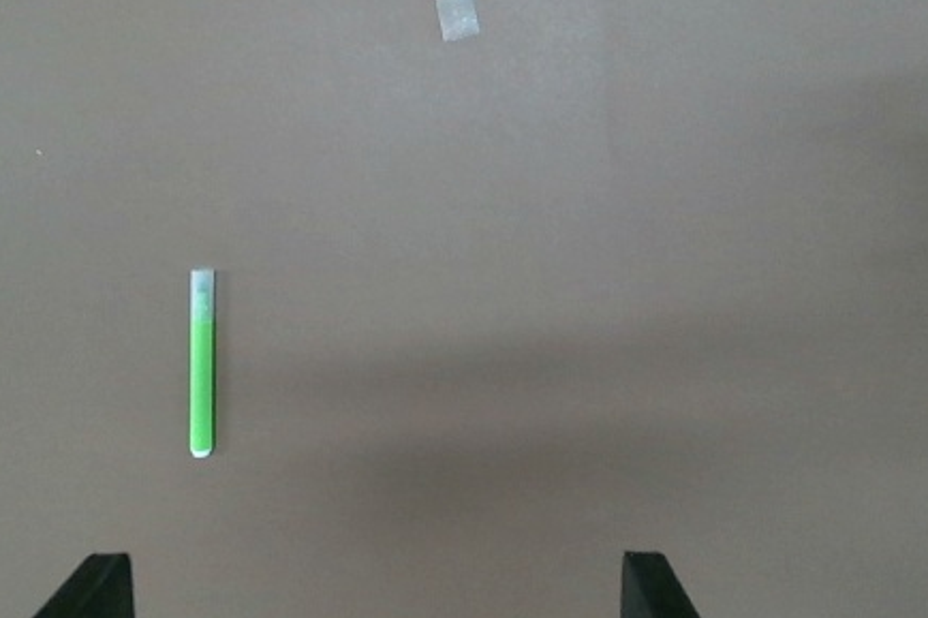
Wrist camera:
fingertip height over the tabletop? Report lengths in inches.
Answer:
15.7
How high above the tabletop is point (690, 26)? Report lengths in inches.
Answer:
0.0
